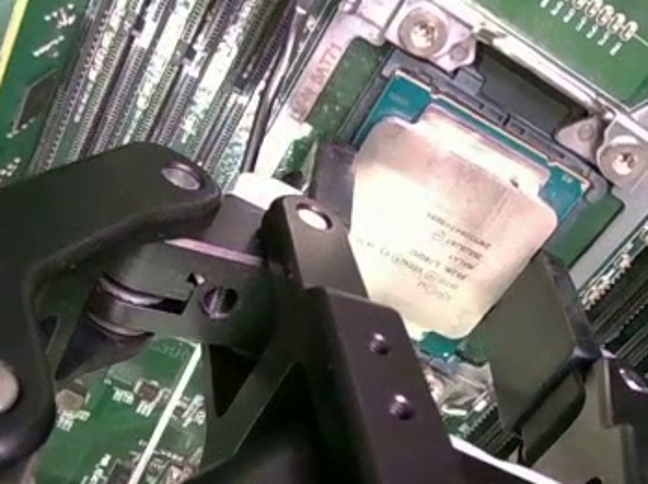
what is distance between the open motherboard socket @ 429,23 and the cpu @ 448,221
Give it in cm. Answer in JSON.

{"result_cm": 4.0}

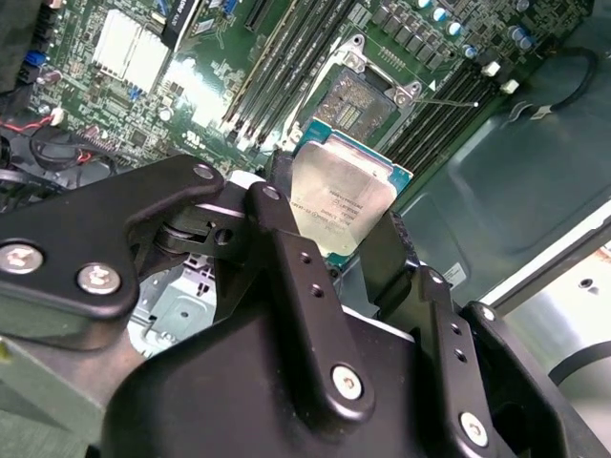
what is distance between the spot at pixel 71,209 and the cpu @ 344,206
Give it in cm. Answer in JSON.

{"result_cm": 10.0}

